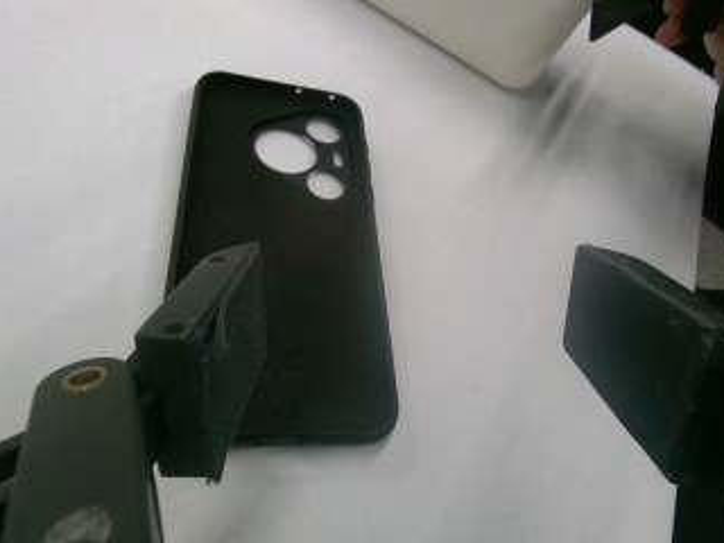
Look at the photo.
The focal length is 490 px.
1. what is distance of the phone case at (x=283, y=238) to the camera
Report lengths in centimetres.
Approximately 20 centimetres.
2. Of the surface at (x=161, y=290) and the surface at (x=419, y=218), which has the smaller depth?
The surface at (x=161, y=290).
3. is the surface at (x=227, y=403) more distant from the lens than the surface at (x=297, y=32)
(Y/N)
N.
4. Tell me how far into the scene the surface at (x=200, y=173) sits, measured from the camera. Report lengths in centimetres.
Approximately 20 centimetres.
